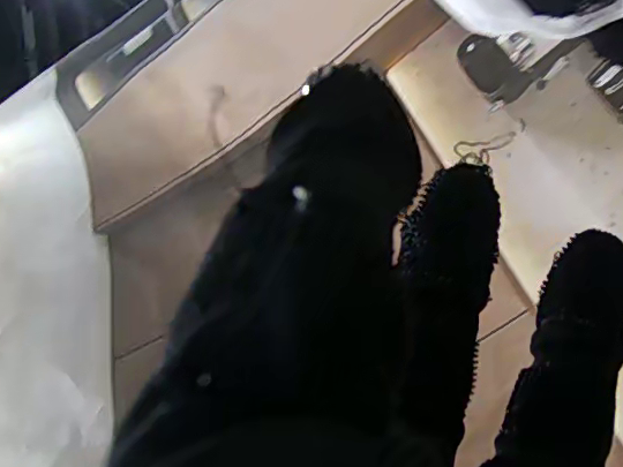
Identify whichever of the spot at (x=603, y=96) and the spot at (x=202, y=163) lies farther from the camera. spot at (x=202, y=163)
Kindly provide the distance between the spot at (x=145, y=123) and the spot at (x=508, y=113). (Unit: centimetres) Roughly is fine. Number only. 57
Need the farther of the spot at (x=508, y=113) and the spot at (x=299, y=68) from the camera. spot at (x=299, y=68)
